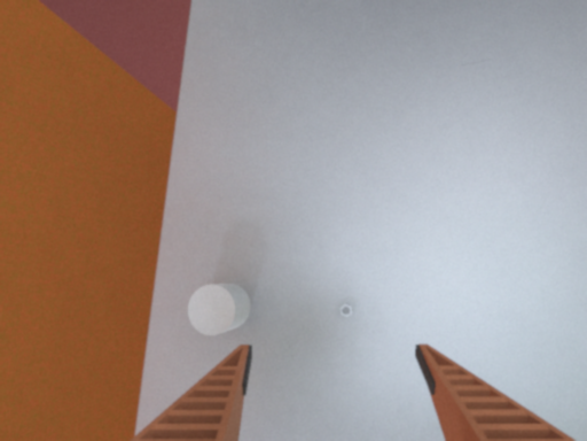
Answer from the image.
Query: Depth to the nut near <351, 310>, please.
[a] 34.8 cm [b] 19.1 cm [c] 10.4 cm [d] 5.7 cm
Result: a
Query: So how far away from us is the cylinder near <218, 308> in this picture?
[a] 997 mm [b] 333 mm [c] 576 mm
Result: b
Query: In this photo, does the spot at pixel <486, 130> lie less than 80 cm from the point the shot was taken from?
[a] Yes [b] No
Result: a
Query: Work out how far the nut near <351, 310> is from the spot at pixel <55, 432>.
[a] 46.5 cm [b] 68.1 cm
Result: b
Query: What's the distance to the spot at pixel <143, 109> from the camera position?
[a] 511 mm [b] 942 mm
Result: b
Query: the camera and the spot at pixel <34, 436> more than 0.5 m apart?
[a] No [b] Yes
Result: b
